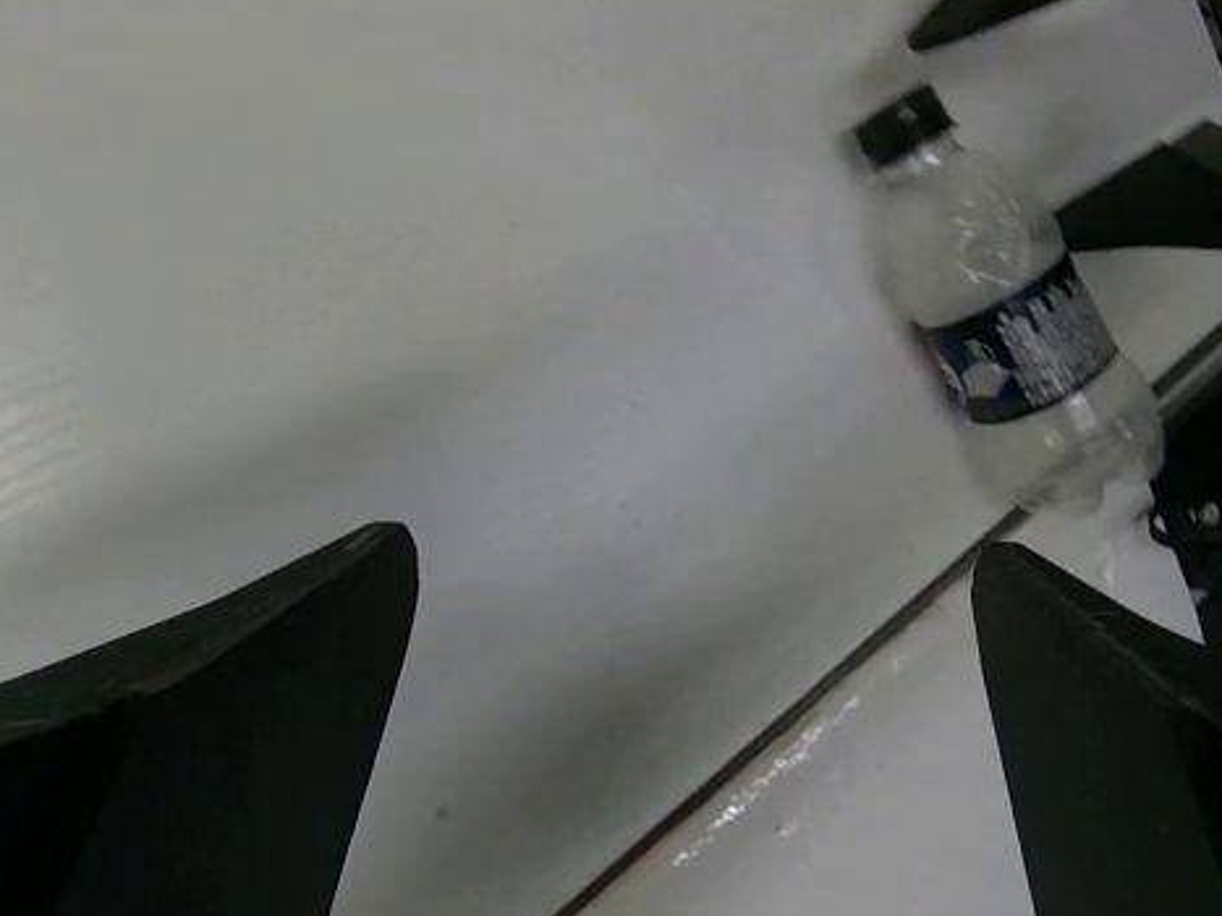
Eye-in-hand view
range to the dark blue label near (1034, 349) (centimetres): 34
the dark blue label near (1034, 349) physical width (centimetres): 4
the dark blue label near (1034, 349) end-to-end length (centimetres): 6
